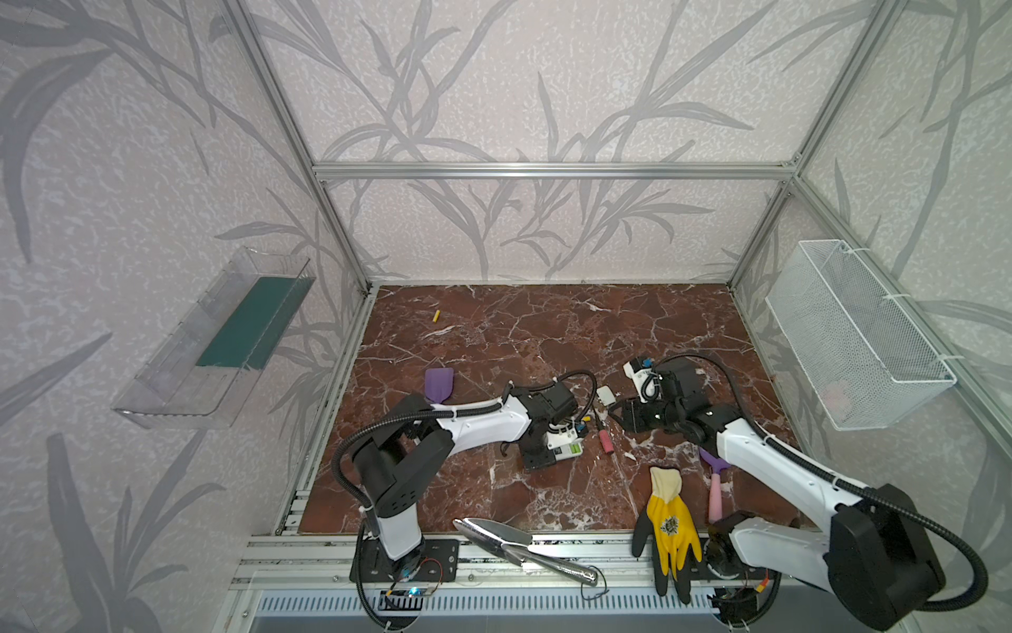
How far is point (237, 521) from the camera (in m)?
0.756
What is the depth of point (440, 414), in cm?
51.0
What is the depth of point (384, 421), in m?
0.455
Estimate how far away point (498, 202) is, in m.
1.068
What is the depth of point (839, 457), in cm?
87.2
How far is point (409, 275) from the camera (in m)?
1.273
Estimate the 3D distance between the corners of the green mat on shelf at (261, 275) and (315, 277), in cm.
11.8
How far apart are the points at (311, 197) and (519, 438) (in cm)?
83.0
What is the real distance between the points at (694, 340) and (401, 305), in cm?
87.4
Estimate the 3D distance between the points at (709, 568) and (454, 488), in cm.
53.0
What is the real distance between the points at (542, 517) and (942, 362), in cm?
74.4
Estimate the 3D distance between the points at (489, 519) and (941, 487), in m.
0.801
